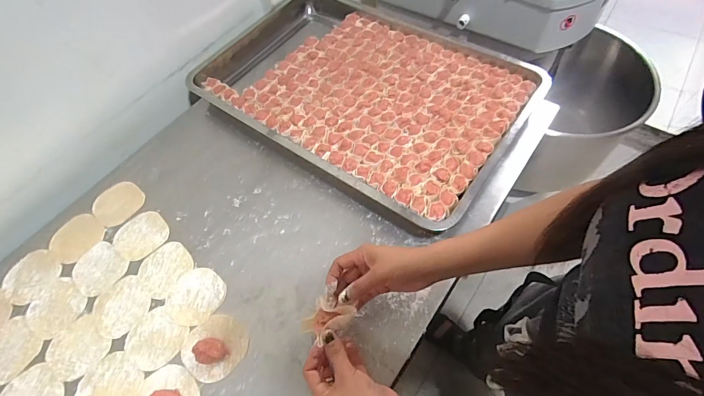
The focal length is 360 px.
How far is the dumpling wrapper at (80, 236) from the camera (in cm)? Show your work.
Opposite edges: (54, 256), (98, 220)
Actual size: about 9.4 cm
Apparent size = sqrt((98 - 54)^2 + (256 - 220)^2) = 57 px
Depth = focal length * actual size / apparent size = 360 * 9.4 / 57 = 59.4 cm
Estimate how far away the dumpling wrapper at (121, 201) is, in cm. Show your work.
Opposite edges: (97, 220), (138, 187)
Actual size: about 9.3 cm
Apparent size = sqrt((138 - 97)^2 + (220 - 187)^2) = 53 px
Depth = focal length * actual size / apparent size = 360 * 9.3 / 53 = 63.2 cm
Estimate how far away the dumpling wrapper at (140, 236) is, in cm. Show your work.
Opposite edges: (118, 252), (162, 218)
Actual size: about 9.2 cm
Apparent size = sqrt((162 - 118)^2 + (252 - 218)^2) = 56 px
Depth = focal length * actual size / apparent size = 360 * 9.2 / 56 = 59.1 cm
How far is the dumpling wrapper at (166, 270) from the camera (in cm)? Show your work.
Opposite edges: (187, 249), (147, 289)
Actual size: about 8.8 cm
Apparent size = sqrt((187 - 147)^2 + (289 - 249)^2) = 57 px
Depth = focal length * actual size / apparent size = 360 * 8.8 / 57 = 55.6 cm
